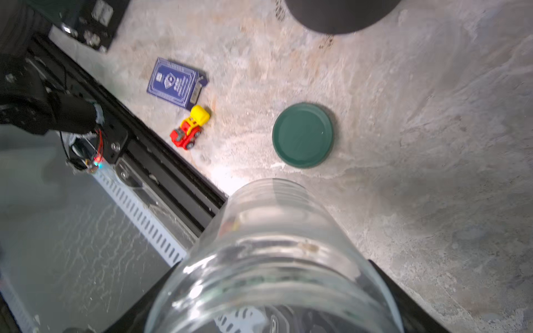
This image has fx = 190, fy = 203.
- depth to the dark green lid: 252 millimetres
- estimated width of the dark green lid: 81 millimetres
